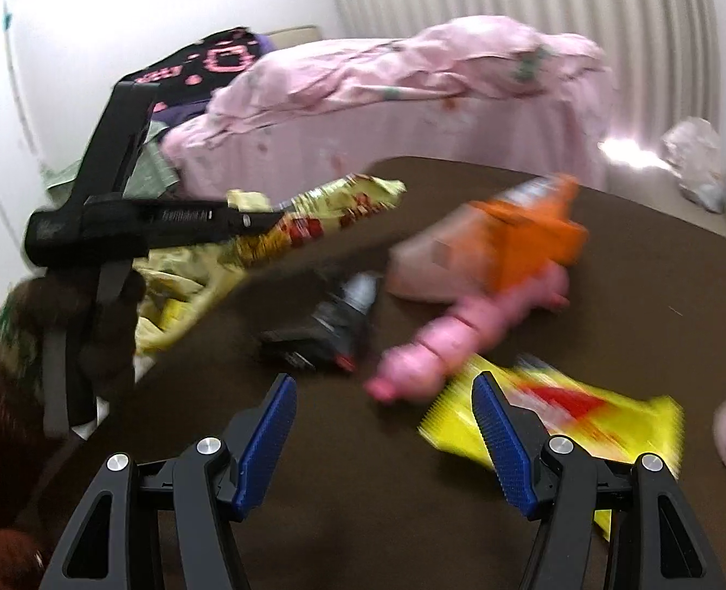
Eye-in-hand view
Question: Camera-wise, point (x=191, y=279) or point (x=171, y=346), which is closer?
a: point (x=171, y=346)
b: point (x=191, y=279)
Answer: a

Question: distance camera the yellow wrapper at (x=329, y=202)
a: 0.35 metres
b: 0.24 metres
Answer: b

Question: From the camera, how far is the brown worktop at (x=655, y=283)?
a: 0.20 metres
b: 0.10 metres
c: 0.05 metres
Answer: a

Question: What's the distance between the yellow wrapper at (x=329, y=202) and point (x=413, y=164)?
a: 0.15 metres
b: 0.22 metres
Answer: b

